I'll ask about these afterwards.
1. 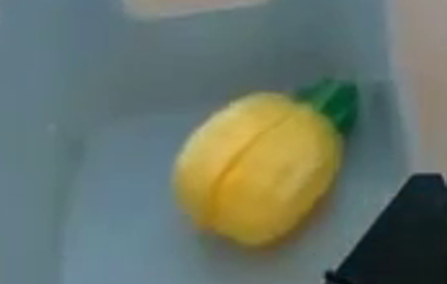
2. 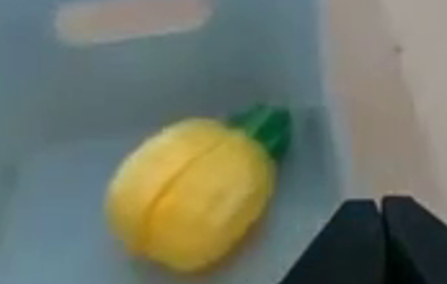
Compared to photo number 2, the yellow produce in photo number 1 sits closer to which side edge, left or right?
right
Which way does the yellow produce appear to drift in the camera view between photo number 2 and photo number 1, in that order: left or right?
right
